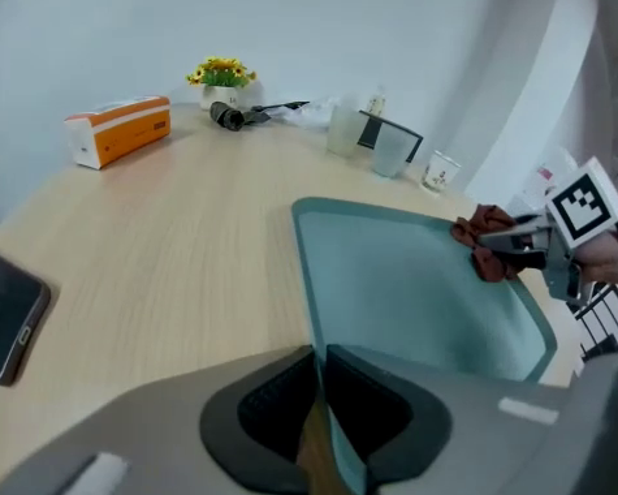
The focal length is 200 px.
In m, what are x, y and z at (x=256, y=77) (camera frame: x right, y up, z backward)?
(-0.200, 0.632, -0.592)

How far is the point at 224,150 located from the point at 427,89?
98.8 cm

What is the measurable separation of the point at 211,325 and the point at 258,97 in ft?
2.750

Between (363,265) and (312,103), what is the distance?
548mm

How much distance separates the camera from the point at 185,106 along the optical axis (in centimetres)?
54.1

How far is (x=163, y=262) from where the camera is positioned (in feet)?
0.415

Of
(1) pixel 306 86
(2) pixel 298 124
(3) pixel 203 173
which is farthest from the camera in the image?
(1) pixel 306 86

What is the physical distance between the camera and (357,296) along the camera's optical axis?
0.149m

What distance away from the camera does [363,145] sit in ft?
1.864

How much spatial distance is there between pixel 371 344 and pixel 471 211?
50.8 cm

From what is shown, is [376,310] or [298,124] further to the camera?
[298,124]

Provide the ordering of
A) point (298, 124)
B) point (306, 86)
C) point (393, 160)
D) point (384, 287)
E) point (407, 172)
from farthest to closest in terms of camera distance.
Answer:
point (306, 86), point (298, 124), point (407, 172), point (393, 160), point (384, 287)

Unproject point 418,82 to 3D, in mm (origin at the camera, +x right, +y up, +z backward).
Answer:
(485, 758, -666)

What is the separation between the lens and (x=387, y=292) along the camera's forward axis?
0.154 m

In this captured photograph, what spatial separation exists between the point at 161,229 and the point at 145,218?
0.090 ft

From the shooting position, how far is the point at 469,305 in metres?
0.156

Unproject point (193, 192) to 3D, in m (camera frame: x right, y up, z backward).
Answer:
(-0.126, 0.061, -0.195)

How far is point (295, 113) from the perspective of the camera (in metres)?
0.537

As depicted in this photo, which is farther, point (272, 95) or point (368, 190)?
point (272, 95)

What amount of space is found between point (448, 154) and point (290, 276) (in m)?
1.256

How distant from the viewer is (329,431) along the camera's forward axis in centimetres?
9.1

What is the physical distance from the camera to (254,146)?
0.334 metres

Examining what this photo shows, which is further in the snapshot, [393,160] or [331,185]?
[393,160]
